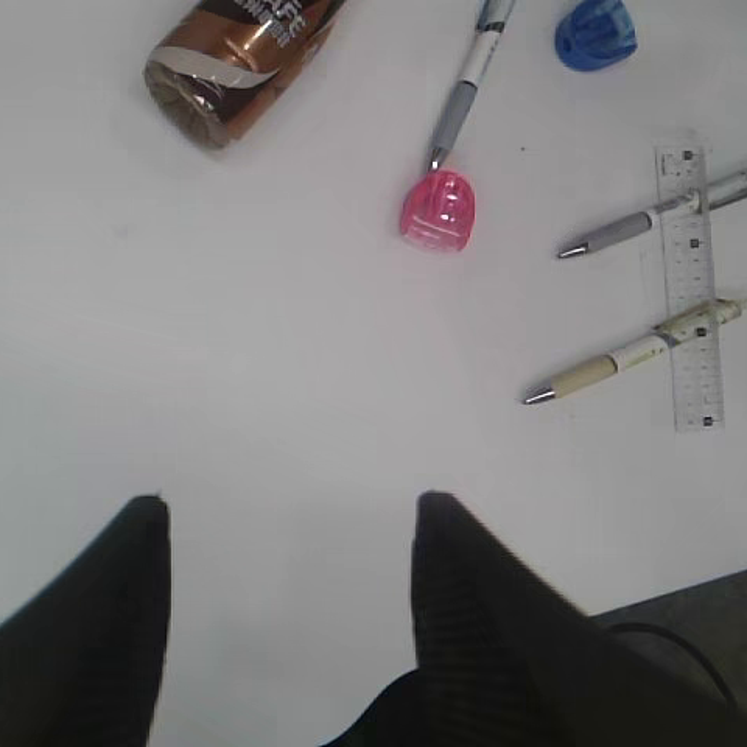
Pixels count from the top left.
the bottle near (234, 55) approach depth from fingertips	10.9 inches
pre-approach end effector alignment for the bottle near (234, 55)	left 0.9 inches, then up 2.8 inches
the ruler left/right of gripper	right
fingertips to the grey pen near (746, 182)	17.1 inches
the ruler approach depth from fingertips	12.0 inches
